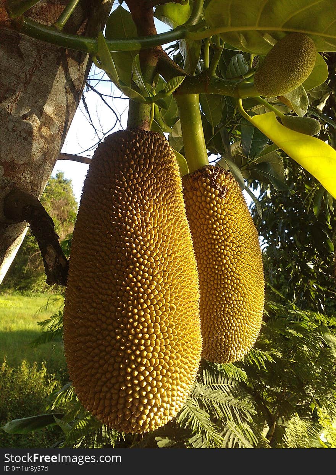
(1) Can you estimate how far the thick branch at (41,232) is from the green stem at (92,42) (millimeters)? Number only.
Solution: 277
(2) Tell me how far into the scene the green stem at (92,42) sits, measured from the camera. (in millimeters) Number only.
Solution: 851
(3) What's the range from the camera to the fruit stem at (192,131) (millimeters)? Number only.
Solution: 1115
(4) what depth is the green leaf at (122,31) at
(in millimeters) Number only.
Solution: 1143
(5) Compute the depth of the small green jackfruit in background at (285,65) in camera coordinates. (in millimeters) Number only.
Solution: 792
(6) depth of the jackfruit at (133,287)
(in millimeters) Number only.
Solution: 832
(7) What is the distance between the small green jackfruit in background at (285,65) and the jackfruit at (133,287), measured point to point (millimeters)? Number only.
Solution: 358
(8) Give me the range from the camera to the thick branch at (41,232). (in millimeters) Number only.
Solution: 875
